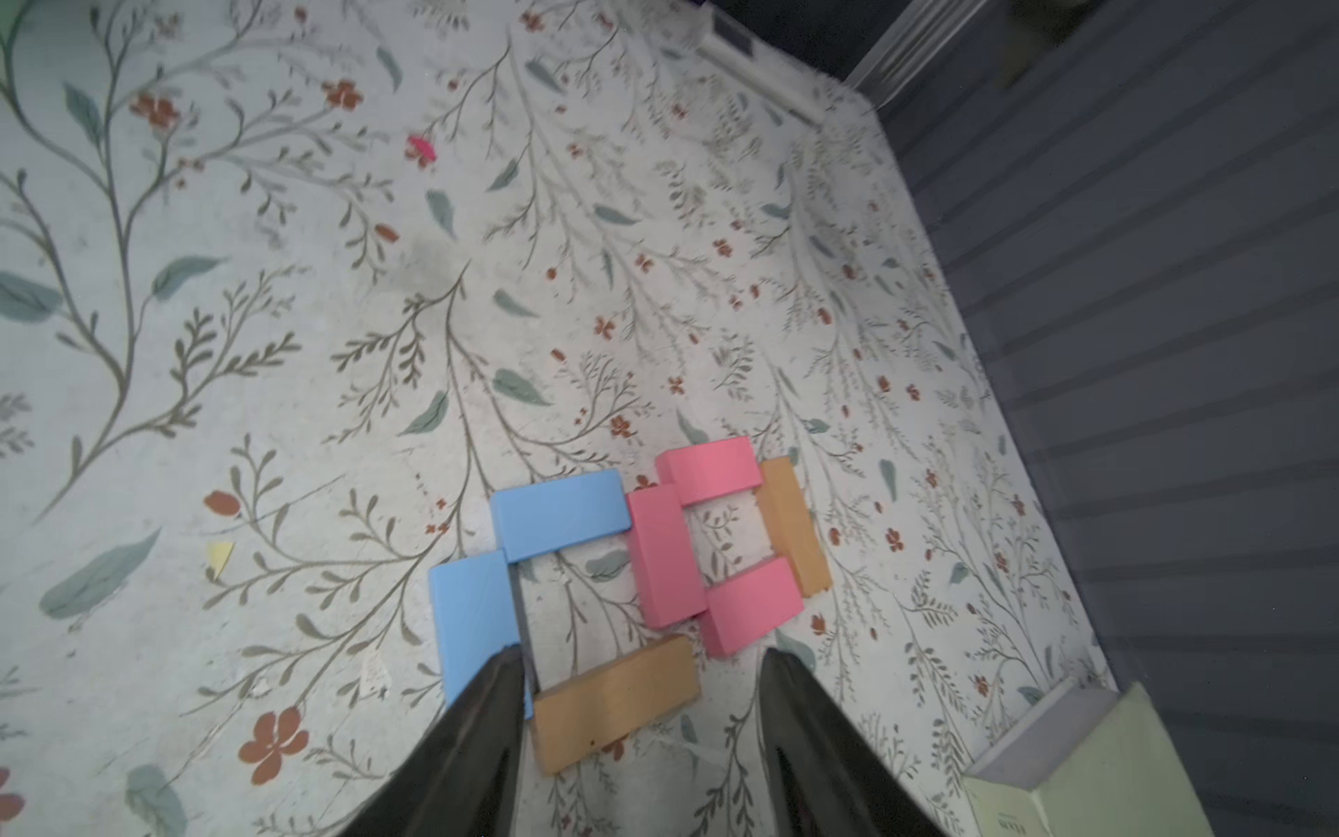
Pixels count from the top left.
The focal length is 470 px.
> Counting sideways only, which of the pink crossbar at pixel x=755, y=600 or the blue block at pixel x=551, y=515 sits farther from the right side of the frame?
the blue block
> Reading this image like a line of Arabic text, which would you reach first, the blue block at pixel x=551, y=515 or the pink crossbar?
the pink crossbar
